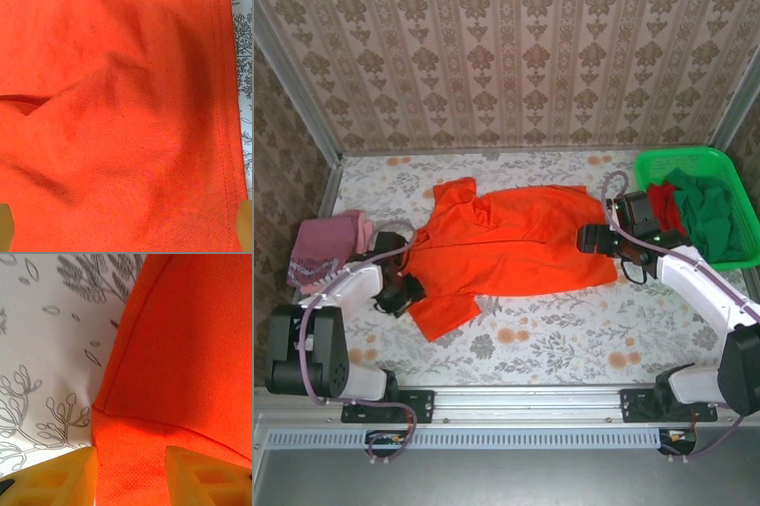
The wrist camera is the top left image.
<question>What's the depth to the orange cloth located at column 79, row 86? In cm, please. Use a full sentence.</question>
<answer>Looking through the camera, the orange cloth located at column 79, row 86 is about 24.1 centimetres away.</answer>
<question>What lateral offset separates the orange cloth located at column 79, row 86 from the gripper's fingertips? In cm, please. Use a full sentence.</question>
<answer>The left/right gap between the gripper fingers and the orange cloth located at column 79, row 86 measures 3.8 centimetres left.</answer>
